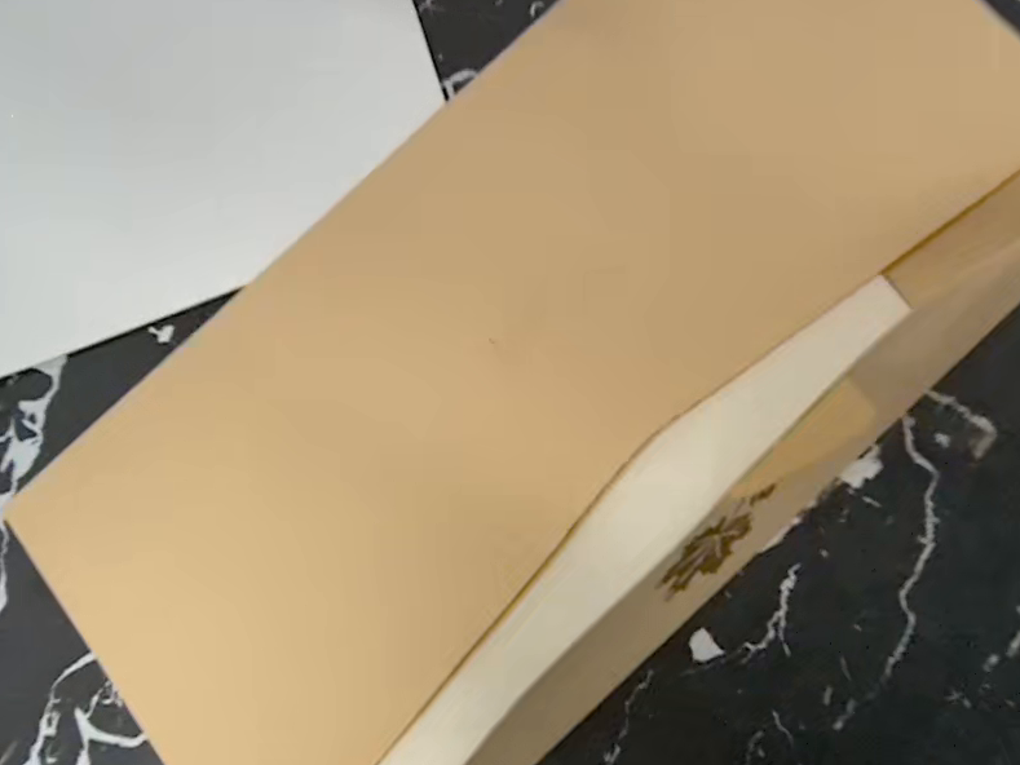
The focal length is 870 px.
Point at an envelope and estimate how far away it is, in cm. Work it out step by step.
Location: (460, 458)
Edges: (354, 191), (722, 583)
Size in pixels = √((722 - 354)² + (583 - 191)²) = 538 px
True size ≈ 10.9 cm
Depth = focal length × true size / size in pixels = 870 × 10.9 / 538 = 17.6 cm
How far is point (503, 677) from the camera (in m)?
0.167
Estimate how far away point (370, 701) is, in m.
0.168
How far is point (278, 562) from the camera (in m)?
0.174
